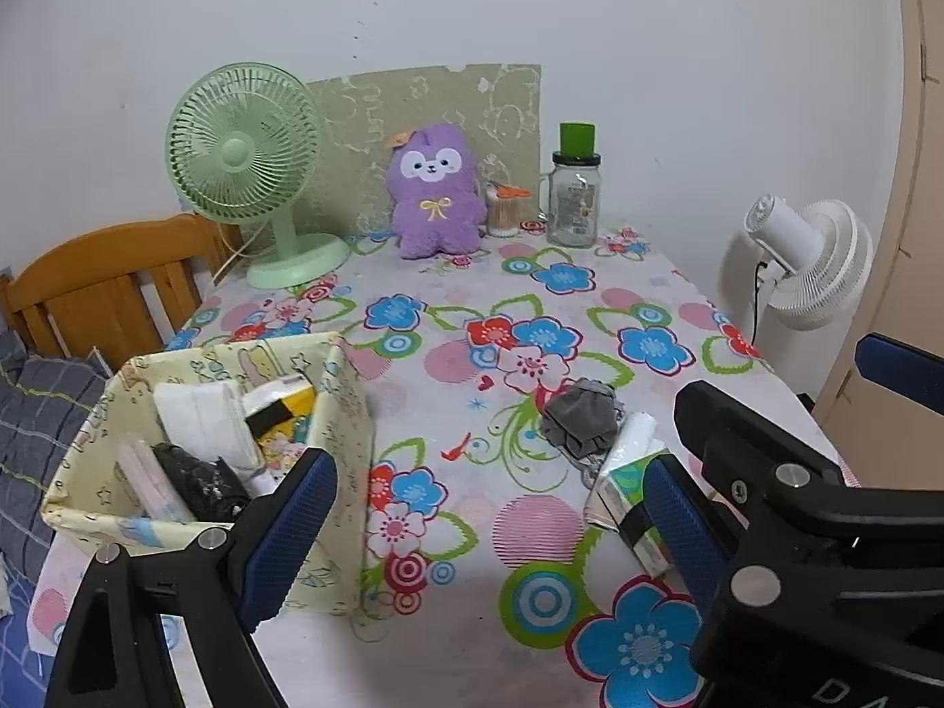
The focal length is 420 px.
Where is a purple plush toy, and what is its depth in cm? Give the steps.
Position in the image: (439, 212)
Edge pixels: (392, 197), (475, 185)
Apparent span = √((475 - 392)² + (197 - 185)²) = 84 px
Real span ≈ 12.5 cm
Distance = focal length · real span / apparent span = 420 · 12.5 / 84 = 62.5 cm
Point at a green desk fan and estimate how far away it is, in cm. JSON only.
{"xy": [244, 132], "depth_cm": 38.5}
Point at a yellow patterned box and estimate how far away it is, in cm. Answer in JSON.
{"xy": [334, 563], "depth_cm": 16.6}
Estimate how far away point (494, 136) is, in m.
0.642
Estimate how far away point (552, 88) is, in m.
0.602
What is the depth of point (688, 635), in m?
0.171
